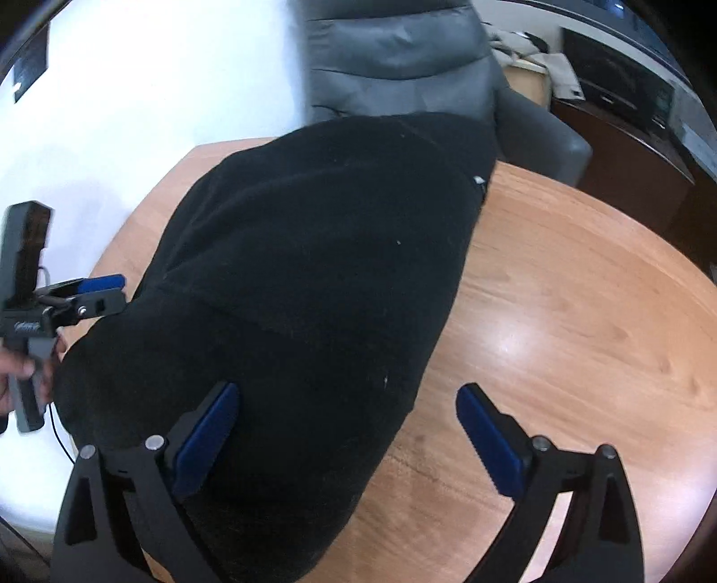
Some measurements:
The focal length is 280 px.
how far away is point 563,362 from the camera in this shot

It's 15.1 cm away.

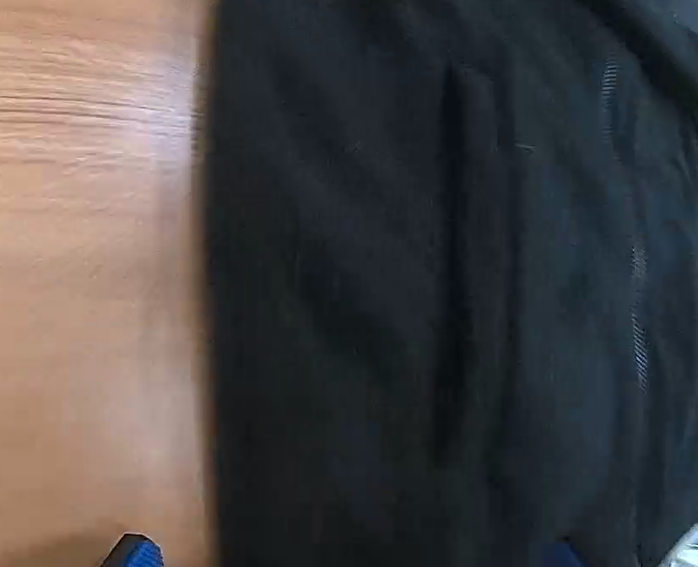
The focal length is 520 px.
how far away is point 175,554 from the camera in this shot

It's 13.8 cm away.

